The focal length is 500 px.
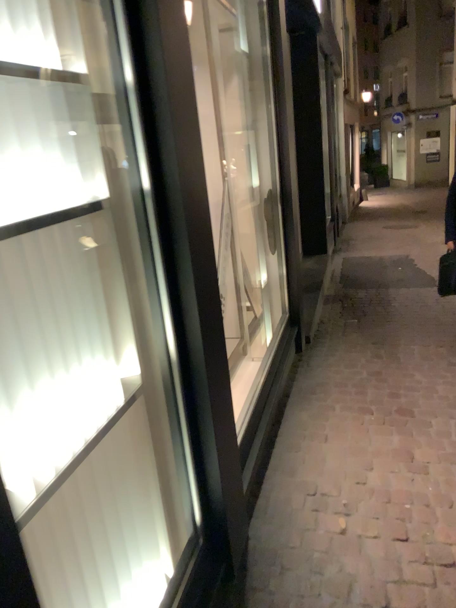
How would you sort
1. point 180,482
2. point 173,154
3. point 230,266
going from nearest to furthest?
point 173,154 → point 180,482 → point 230,266

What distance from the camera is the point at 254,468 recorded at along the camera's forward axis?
232 cm

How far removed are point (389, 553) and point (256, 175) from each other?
7.96ft

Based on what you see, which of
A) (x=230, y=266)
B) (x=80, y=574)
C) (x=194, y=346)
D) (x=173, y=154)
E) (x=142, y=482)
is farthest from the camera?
(x=230, y=266)

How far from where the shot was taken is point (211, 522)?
64.1 inches

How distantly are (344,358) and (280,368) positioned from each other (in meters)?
0.73

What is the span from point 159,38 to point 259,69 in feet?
6.61

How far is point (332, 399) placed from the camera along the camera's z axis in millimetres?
2941

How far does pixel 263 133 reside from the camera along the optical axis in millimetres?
3264

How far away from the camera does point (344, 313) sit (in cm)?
457

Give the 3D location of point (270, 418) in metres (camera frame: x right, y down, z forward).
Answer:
(0.23, 0.64, 2.67)

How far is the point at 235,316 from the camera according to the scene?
3646 mm

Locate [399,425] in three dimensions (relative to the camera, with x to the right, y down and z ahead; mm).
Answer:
(884, 657, 2582)

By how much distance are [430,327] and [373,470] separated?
7.10 feet

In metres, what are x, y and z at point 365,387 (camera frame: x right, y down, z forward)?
(0.85, 0.55, 3.06)

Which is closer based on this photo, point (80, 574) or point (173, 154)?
point (173, 154)

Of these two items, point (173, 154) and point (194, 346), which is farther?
point (194, 346)

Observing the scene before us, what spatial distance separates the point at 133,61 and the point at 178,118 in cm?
18

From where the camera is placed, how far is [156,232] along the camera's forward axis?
1.34 meters

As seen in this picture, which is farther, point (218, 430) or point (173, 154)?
point (218, 430)

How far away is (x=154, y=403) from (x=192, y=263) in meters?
0.46

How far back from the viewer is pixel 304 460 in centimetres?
235

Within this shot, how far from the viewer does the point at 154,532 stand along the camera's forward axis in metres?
2.04
